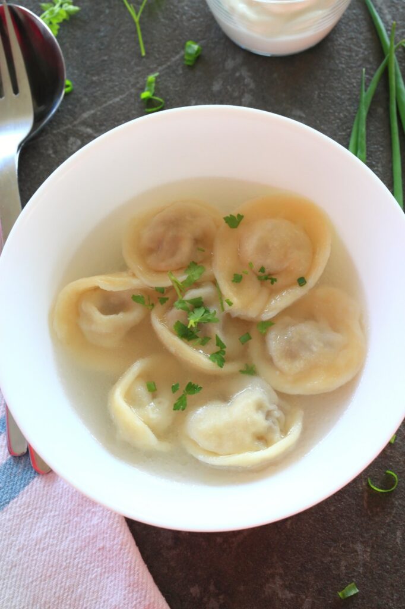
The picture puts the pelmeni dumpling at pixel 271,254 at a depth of 33 cm.
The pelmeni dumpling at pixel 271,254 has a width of 5 cm.
